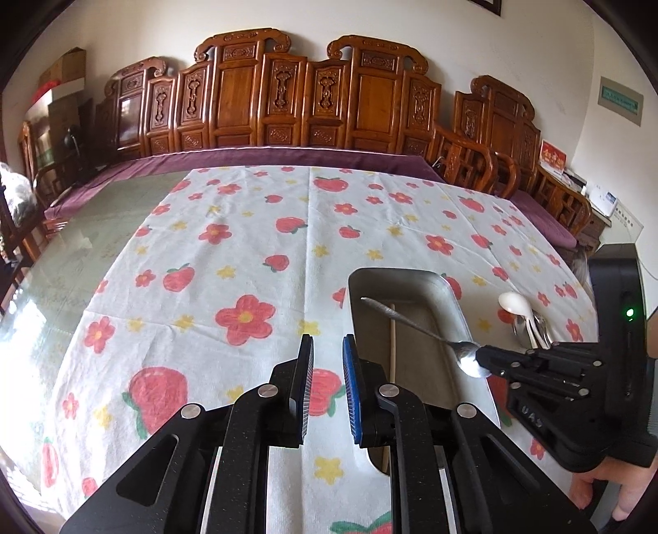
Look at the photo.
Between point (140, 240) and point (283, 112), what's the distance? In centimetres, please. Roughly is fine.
101

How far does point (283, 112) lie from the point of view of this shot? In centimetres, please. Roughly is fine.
103

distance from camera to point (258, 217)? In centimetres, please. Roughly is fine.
42

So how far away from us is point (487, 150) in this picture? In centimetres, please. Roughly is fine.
68

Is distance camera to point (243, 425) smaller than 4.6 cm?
no

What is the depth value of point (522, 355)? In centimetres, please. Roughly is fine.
15

